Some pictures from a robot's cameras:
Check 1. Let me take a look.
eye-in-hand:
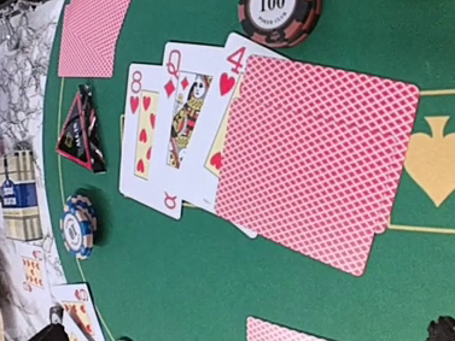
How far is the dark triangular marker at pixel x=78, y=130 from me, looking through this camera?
297 mm.
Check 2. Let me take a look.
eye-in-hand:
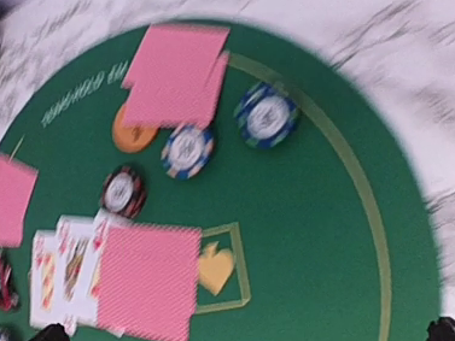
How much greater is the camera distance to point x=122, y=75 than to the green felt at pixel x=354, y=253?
118 mm.
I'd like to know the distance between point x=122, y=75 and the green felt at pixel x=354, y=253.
257 mm.
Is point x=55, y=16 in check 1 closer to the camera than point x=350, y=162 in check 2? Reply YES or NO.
NO.
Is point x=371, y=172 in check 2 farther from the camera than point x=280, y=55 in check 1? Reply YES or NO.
YES.
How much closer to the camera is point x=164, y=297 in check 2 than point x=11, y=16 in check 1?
80 mm.
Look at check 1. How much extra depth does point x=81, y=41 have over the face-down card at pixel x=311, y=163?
122 mm.
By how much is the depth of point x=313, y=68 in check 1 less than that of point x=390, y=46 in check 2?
96 mm.
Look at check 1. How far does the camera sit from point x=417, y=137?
152 mm.
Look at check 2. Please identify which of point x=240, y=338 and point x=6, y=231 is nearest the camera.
Point x=240, y=338.
